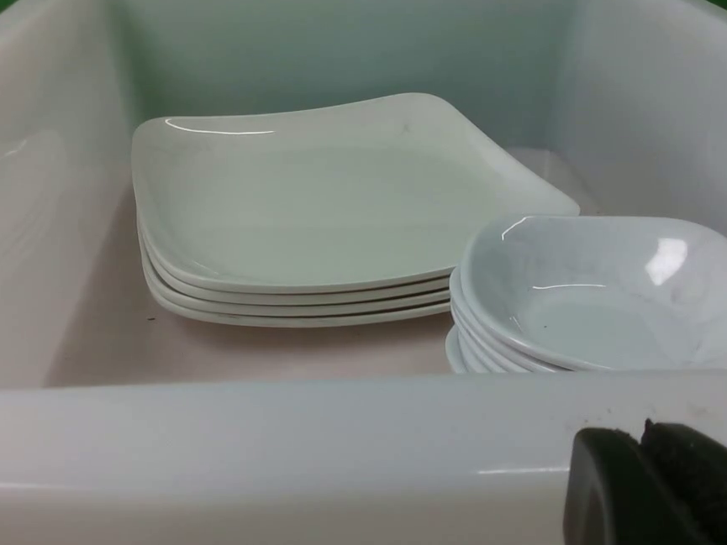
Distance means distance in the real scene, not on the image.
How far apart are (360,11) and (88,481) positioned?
1.601ft

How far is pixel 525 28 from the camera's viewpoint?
0.569m

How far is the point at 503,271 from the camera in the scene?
0.346 metres

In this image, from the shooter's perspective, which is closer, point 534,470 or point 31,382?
point 534,470

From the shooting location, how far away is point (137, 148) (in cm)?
49.5

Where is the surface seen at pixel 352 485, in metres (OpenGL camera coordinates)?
(-0.002, -0.034, -0.121)

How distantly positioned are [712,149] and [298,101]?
0.306 metres

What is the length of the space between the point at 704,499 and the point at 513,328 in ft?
0.702

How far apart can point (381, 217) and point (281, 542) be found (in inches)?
13.76

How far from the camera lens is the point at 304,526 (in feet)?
0.402

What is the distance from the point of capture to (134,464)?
0.125m

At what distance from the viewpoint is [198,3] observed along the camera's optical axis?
21.39 inches

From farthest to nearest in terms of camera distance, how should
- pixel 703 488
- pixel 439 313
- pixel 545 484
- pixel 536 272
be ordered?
pixel 439 313 → pixel 536 272 → pixel 545 484 → pixel 703 488

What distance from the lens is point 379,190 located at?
492 mm

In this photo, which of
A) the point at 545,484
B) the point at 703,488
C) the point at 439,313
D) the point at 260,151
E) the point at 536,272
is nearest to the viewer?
the point at 703,488

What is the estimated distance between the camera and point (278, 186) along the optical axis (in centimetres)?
49.3

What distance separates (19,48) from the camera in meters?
0.380

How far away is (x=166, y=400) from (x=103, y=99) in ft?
1.379

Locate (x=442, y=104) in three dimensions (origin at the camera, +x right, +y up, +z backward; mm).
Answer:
(57, 122, -554)

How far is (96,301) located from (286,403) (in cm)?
32.4

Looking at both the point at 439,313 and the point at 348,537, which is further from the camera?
the point at 439,313

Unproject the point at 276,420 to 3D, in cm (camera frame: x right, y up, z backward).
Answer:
(-1.5, -2.6, -13.2)

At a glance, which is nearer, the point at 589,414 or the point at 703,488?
the point at 703,488
